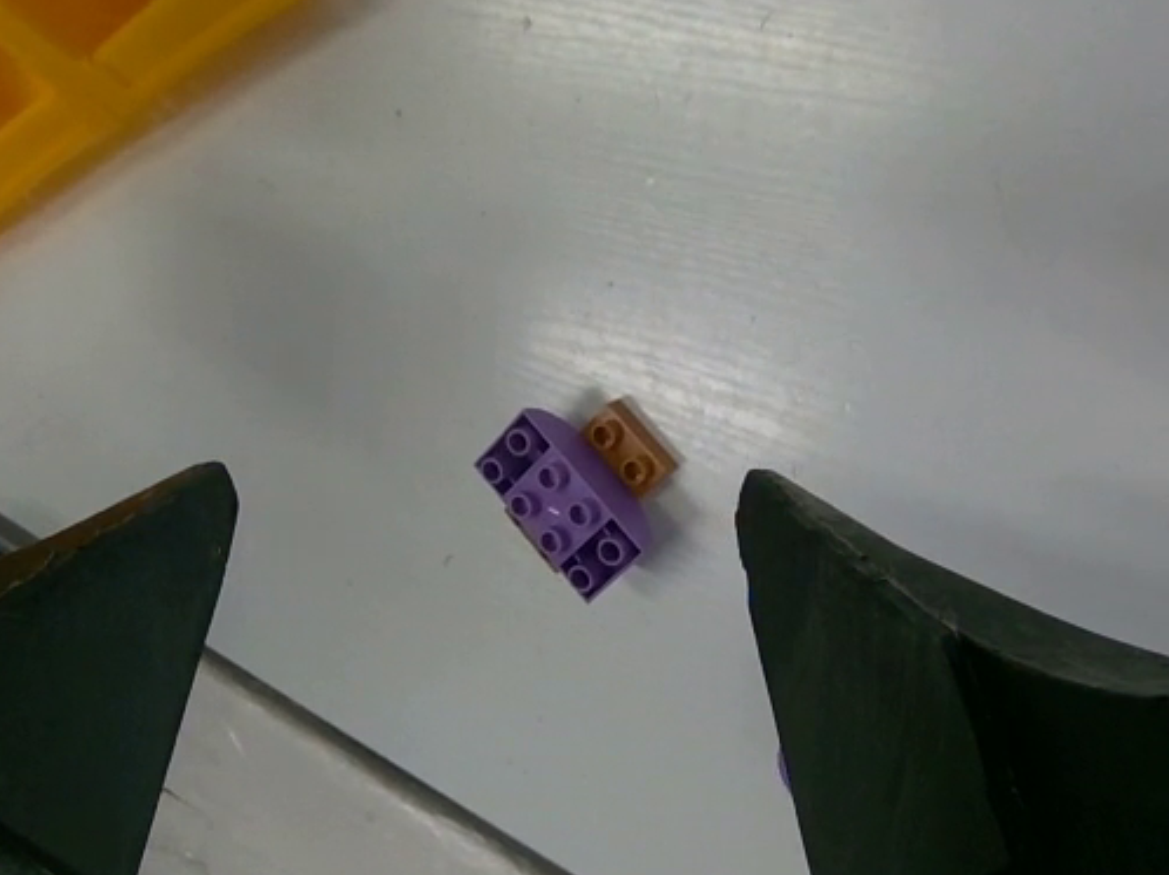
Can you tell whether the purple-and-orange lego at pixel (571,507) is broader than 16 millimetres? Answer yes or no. Yes
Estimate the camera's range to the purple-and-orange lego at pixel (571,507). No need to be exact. 31 centimetres
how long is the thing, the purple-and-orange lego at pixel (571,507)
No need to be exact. 6 centimetres
